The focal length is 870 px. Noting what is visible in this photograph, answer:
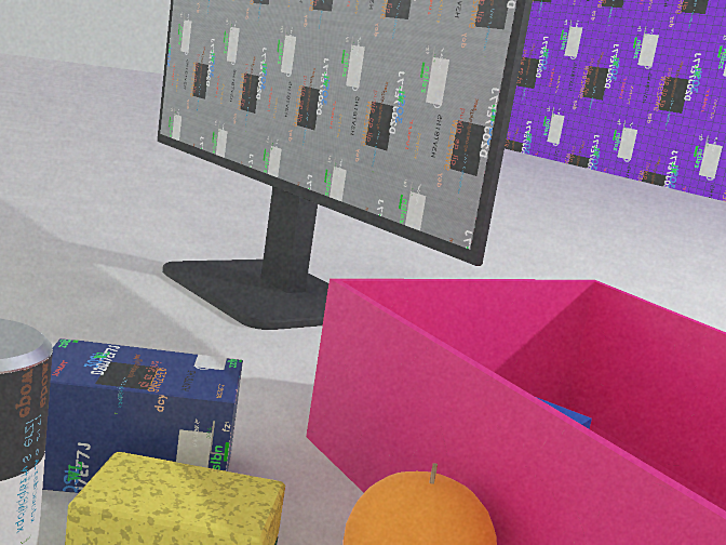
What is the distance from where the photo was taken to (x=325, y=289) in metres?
1.00

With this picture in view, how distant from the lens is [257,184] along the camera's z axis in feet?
5.65

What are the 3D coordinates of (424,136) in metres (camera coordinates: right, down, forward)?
(0.054, -0.119, 0.764)

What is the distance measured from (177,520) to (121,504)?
1.21 inches

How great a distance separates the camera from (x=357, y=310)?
574 mm

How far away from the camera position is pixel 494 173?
2.307 feet

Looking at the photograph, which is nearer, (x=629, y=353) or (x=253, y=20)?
(x=629, y=353)

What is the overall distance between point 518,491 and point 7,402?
24.5 cm

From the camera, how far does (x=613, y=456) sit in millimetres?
385

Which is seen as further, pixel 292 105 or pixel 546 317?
pixel 292 105

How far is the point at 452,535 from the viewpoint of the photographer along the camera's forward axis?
16.15 inches

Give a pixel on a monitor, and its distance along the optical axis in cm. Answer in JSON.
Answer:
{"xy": [341, 128], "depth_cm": 85.6}

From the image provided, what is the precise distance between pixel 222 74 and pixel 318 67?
195 mm

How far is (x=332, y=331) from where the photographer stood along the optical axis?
0.60m

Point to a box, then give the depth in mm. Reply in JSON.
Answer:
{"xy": [136, 409], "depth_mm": 503}

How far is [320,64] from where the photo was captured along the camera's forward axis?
0.88 m

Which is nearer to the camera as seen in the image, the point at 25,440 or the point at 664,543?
the point at 664,543

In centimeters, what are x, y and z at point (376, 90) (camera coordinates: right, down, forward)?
(1.3, -17.0, 81.3)

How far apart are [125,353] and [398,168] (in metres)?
0.33
